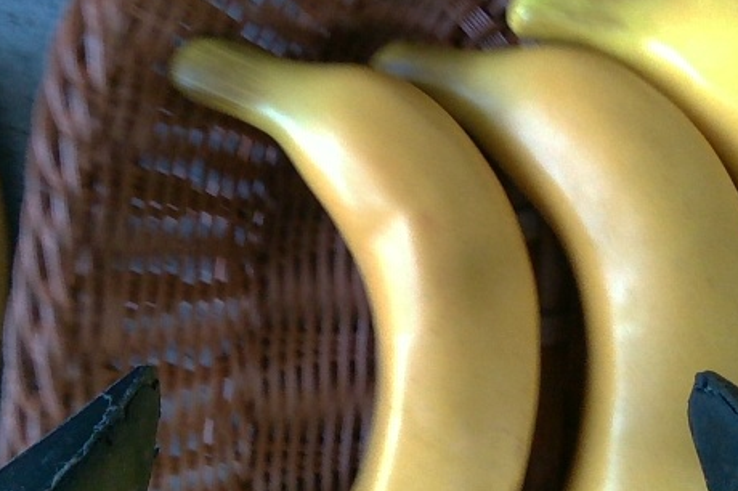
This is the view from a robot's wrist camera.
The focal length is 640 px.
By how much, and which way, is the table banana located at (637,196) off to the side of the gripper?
Right by 4.6 centimeters.
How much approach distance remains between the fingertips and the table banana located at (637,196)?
About 4.1 centimeters.
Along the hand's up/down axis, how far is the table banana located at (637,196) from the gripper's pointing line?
Up by 1.4 centimeters.
